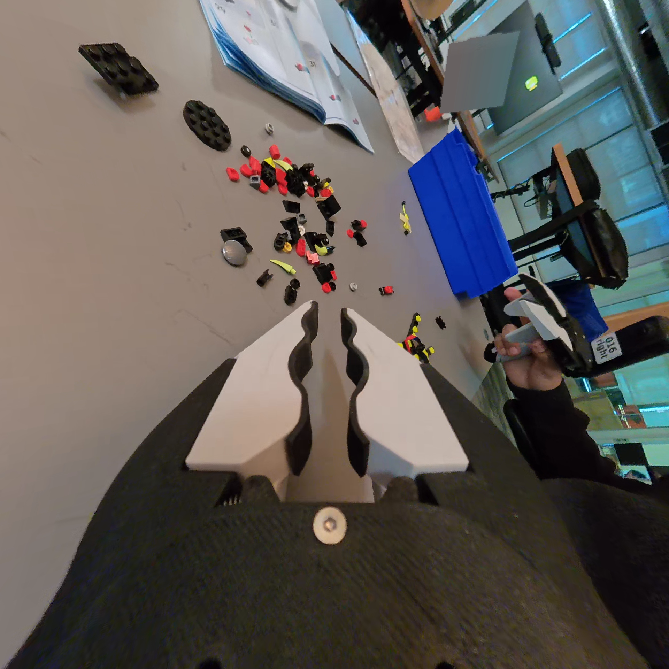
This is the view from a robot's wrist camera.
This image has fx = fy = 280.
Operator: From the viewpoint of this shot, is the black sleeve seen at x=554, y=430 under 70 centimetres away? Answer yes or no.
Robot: yes
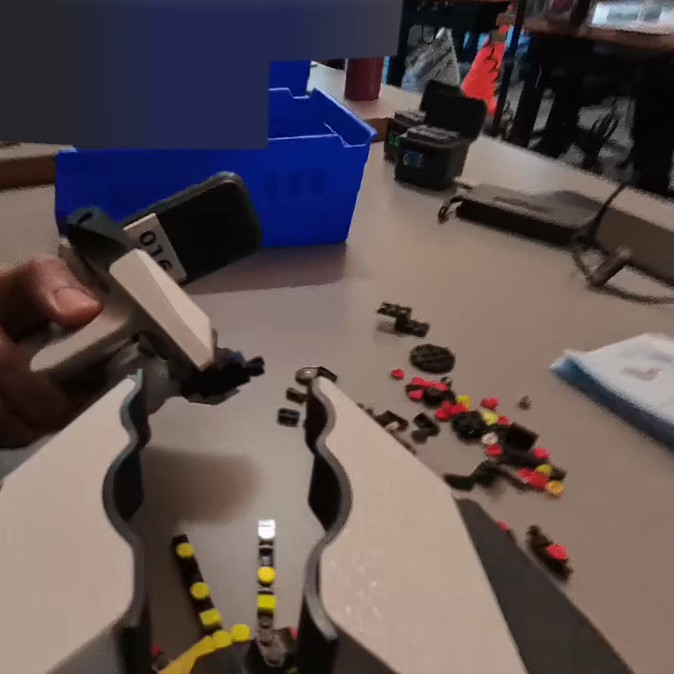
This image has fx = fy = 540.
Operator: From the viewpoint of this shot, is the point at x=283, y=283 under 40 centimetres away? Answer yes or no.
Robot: no
